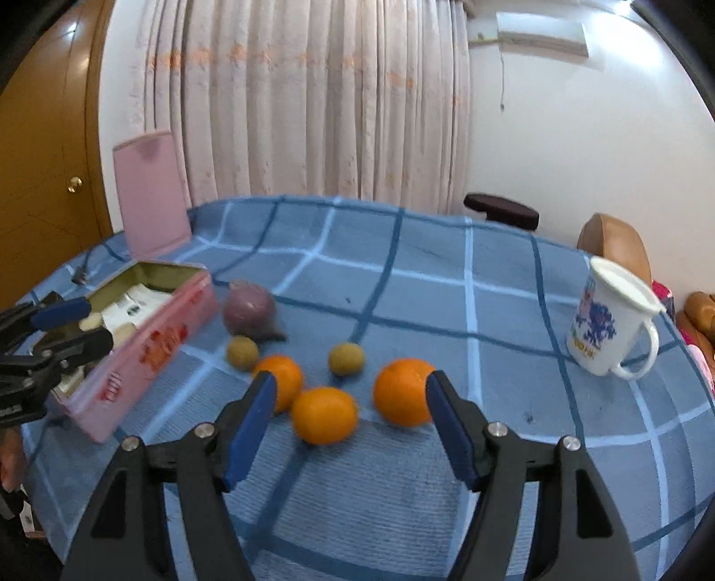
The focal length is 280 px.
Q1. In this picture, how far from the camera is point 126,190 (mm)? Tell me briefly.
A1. About 320 millimetres.

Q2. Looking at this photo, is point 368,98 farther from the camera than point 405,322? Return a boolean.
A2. true

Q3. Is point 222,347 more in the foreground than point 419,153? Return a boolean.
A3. true

